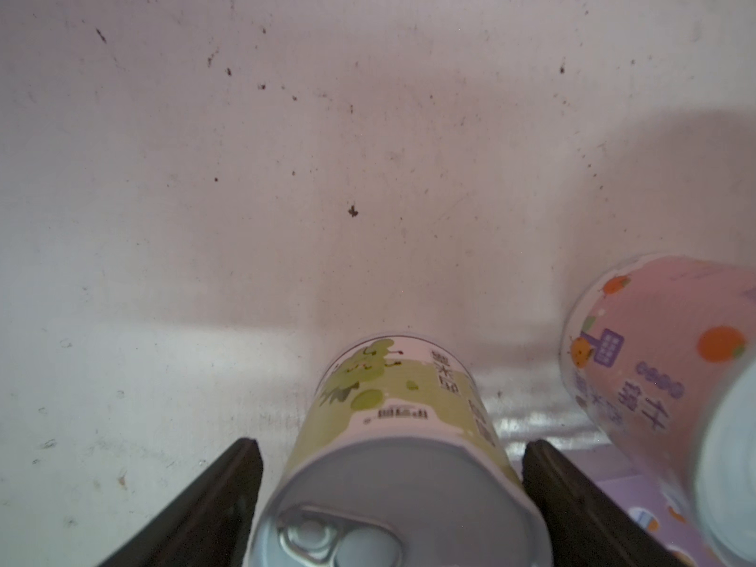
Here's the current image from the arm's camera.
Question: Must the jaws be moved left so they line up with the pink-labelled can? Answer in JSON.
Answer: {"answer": false}

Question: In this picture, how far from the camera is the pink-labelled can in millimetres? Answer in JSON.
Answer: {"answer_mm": 77}

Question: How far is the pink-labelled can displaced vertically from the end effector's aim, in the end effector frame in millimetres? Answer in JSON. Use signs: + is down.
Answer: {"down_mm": -37}

